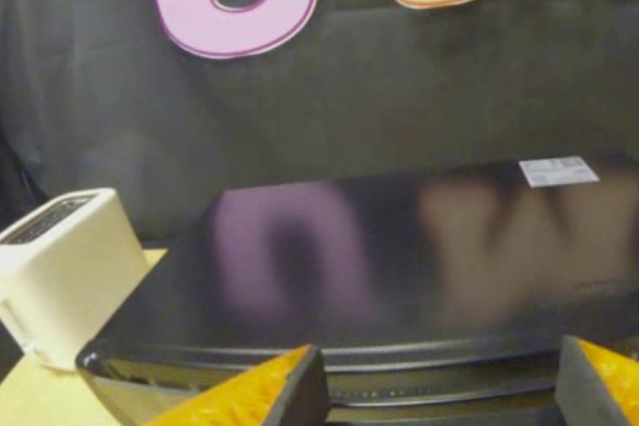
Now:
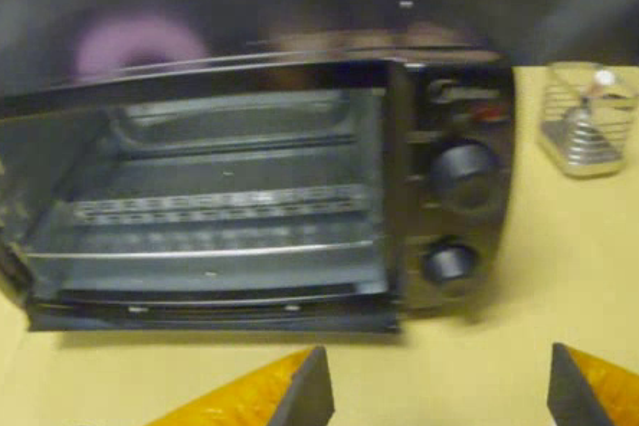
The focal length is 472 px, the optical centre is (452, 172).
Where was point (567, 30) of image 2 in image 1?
out of view
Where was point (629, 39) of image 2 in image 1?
out of view
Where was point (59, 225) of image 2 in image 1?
out of view
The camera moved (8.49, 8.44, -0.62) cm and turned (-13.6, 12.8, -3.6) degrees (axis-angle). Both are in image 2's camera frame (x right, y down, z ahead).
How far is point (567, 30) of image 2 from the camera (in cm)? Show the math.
In image 1: out of view, so can't triangulate
Depth ≈ 75.3 cm
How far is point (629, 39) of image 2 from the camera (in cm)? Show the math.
In image 1: out of view, so can't triangulate
Depth ≈ 79.0 cm
